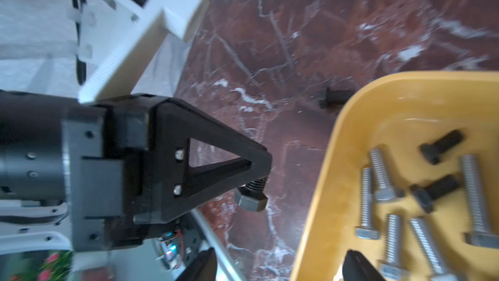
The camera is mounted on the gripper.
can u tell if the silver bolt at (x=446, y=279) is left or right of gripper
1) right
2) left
1)
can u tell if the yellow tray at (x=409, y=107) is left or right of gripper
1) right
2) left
1)
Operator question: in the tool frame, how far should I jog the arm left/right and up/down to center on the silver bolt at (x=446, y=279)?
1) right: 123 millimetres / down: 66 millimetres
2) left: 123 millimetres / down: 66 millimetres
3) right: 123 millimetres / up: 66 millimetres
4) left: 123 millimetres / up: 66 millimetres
1)
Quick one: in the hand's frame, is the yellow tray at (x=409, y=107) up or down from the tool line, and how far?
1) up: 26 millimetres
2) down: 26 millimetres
1)
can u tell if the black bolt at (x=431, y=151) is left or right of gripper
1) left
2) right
2)
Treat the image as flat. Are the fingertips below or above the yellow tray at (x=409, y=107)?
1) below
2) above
1)
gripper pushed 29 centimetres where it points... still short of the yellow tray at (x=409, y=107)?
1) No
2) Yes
1)
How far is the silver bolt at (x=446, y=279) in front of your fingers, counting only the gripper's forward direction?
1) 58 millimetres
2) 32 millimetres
2)
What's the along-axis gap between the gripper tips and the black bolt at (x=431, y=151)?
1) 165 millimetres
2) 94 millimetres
2)
